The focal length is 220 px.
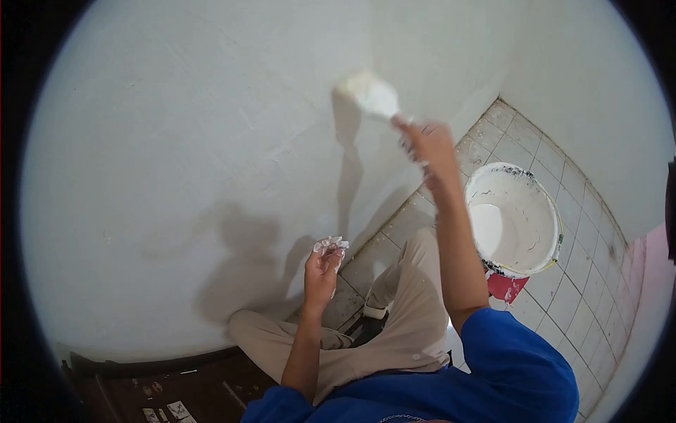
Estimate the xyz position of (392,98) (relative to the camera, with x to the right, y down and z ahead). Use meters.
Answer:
(0.058, -0.163, 0.287)

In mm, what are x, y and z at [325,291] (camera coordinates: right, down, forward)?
(-46, 139, 348)

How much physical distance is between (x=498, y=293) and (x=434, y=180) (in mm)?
499

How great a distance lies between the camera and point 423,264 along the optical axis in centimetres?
48.1

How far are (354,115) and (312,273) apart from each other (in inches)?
11.45

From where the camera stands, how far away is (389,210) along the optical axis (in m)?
1.02

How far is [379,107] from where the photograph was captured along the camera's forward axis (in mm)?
280

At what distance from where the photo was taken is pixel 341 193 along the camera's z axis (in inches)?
21.67

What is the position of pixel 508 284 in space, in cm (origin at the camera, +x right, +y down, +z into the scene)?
(47.5, 23.1, 50.8)

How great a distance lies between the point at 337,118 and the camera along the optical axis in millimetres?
350

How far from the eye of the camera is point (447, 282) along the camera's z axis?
309mm

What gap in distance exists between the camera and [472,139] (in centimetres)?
130.8

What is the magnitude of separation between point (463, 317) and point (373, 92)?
1.257 feet

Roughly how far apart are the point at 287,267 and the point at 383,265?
0.60 meters

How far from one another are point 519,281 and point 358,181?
0.59 m

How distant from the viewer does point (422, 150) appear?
248 mm

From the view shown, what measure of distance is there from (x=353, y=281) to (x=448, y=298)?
768 millimetres

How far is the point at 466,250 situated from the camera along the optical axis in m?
0.28
